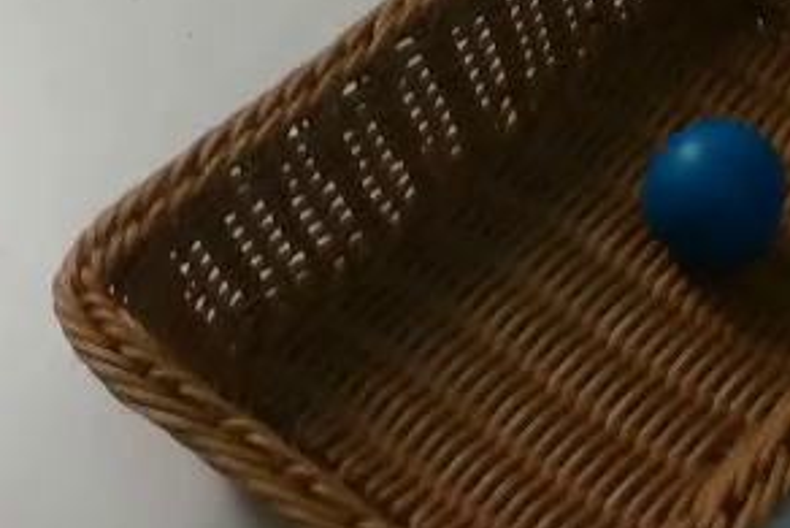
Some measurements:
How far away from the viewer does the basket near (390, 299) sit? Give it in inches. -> ~20.2 inches
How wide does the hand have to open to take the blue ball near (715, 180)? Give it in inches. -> ~1.6 inches
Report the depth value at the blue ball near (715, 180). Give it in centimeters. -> ~48.9 centimeters
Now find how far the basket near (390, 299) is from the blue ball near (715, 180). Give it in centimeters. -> ~10.7 centimeters
